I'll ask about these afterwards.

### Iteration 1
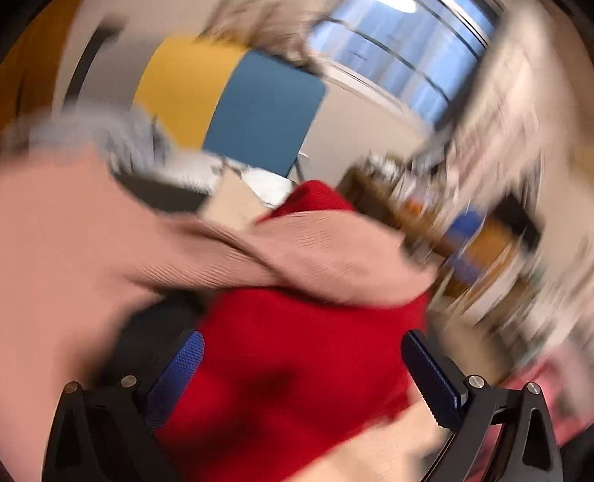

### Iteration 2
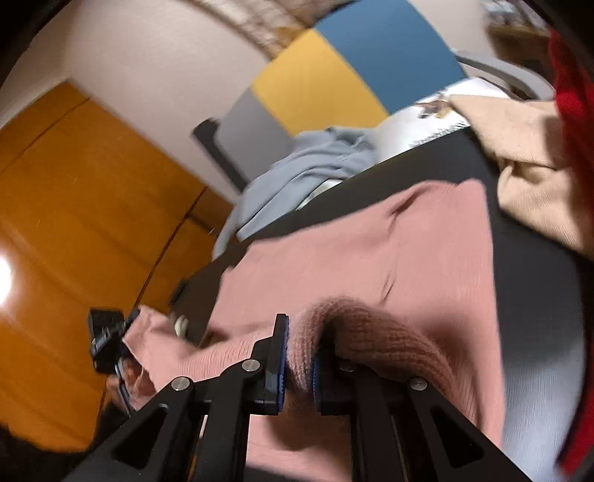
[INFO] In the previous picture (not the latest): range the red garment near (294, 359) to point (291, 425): 1.9 inches.
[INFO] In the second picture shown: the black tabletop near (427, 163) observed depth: 10.7 inches.
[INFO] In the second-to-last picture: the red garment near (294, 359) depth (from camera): 6.0 inches.
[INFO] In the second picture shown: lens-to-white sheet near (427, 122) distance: 17.2 inches.
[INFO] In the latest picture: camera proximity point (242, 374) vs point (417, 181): Point (242, 374).
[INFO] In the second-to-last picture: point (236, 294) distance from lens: 7.4 inches.
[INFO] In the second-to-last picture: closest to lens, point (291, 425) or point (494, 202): Point (291, 425).
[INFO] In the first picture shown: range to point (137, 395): 2.1 inches.
